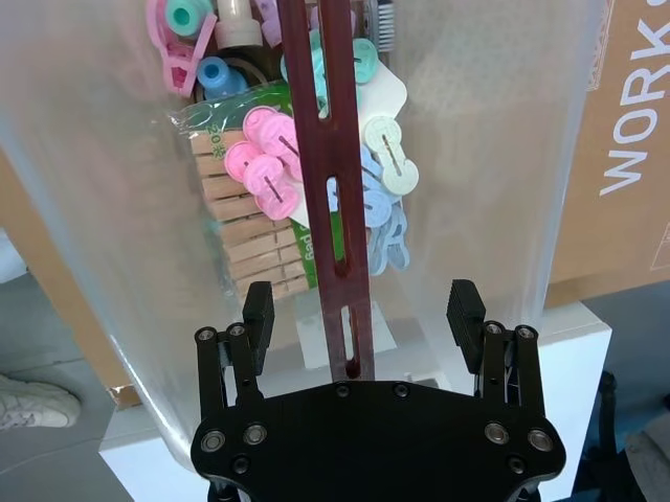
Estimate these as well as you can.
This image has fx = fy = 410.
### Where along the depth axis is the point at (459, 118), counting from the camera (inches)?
Roughly 12.0 in from the viewpoint.

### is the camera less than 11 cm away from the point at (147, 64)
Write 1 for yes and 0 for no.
0

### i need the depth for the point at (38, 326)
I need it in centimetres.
About 90.6 cm.

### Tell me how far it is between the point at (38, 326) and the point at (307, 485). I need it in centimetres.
104.4 cm or so.

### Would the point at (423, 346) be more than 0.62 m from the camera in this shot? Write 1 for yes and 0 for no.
0

